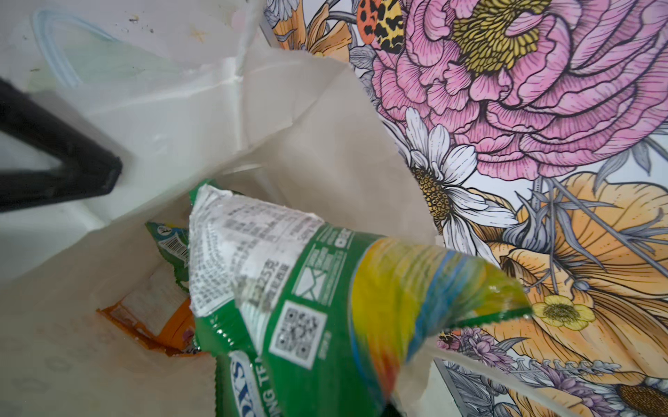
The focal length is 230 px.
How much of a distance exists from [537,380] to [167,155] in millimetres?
624

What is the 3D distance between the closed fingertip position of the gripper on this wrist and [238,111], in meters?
0.12

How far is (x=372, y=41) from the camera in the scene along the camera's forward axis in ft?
1.17

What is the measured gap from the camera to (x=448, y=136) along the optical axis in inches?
13.45

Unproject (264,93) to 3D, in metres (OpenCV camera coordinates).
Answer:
(-0.034, -0.065, 0.126)

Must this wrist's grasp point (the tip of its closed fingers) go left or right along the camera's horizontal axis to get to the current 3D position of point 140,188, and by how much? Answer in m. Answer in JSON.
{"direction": "left", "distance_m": 0.087}

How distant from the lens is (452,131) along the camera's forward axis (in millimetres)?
335

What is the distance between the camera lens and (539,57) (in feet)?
0.82

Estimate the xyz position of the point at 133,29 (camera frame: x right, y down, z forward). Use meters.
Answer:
(-0.270, -0.253, 0.327)

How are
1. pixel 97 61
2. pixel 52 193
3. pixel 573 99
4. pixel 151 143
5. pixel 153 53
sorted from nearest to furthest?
1. pixel 52 193
2. pixel 151 143
3. pixel 573 99
4. pixel 97 61
5. pixel 153 53

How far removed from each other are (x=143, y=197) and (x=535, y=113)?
1.247ft

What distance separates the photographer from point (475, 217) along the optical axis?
366mm

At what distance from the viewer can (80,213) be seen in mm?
95

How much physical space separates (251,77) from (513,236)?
394 mm

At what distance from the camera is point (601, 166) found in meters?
0.25

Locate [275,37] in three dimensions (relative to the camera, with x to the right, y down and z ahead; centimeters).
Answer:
(-10.6, -35.0, 47.4)

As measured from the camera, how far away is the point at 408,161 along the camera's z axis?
402 millimetres

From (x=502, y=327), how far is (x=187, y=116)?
1.763 feet

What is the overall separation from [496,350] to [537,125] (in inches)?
15.32

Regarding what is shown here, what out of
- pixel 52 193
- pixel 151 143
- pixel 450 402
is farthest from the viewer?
pixel 450 402

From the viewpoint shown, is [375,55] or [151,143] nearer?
[151,143]

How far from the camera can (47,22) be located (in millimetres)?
278

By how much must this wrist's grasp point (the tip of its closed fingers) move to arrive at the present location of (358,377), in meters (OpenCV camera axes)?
(0.009, -0.013, -0.034)

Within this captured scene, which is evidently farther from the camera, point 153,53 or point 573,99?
point 153,53

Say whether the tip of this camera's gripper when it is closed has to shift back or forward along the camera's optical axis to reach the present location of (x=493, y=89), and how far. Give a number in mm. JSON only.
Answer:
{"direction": "forward", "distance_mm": 191}

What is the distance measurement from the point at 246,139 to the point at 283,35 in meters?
0.45

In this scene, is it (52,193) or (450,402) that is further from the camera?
(450,402)
